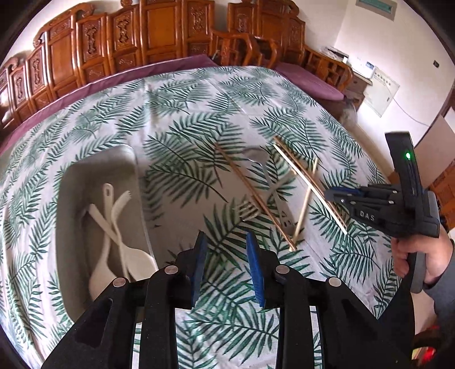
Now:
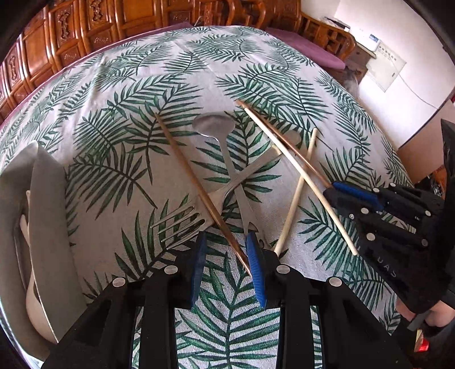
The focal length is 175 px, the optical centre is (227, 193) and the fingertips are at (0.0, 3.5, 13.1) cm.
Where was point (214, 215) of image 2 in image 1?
[264, 207]
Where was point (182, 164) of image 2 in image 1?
[240, 177]
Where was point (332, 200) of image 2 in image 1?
[328, 200]
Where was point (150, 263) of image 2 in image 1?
[225, 234]
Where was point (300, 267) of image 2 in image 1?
[312, 239]
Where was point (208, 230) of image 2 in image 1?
[259, 215]
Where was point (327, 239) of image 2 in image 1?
[326, 224]
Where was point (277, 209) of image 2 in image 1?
[296, 205]
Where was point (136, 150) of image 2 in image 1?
[206, 166]
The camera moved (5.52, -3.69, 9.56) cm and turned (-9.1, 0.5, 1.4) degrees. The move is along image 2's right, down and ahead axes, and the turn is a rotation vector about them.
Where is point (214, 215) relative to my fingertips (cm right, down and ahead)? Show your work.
Same point in image 1: (264, 207)
Lens distortion: small
Corrected for the turn = (264, 207) rotated by (9.1, -0.5, -1.4) degrees = (262, 178)
Parallax in x = 262 - 214 = 48 px
Pixels from centre = 262 - 227 = 35 px
Depth = (focal length · move right - pixels from centre · move ahead) / parallax = (175 · 5.52 - 35 · 9.56) / 48 = (966 - 334.6) / 48 = 631.4 / 48 = 13.2 cm
Right of the camera = (x - centre x) · depth / focal length = (214 - 227) · 13.2 / 175 = -1.0 cm
Down from the camera = (y - centre y) · depth / focal length = (215 - 193) · 13.2 / 175 = 1.7 cm
From the fingertips = (right, down, depth) - fingertips = (-1.0, 1.7, 13.2) - (0.0, 3.5, 13.1) = (-1.0, -1.8, 0.1) cm
Between the fingers? maybe
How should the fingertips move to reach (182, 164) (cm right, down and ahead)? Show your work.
Same point in image 1: (240, 177)
Lens distortion: small
Corrected for the turn = (240, 177) rotated by (9.1, -0.5, -1.4) degrees = (238, 148)
Parallax in x = 238 - 182 = 56 px
Pixels from centre = 238 - 227 = 11 px
Depth = (focal length · move right - pixels from centre · move ahead) / parallax = (175 · 5.52 - 11 · 9.56) / 56 = (966 - 105.16) / 56 = 860.84 / 56 = 15.4 cm
Right of the camera = (x - centre x) · depth / focal length = (182 - 227) · 15.4 / 175 = -4.0 cm
Down from the camera = (y - centre y) · depth / focal length = (164 - 193) · 15.4 / 175 = -2.6 cm
From the fingertips = (right, down, depth) - fingertips = (-4.0, -2.6, 15.4) - (0.0, 3.5, 13.1) = (-4.0, -6.1, 2.3) cm
Between the fingers? no
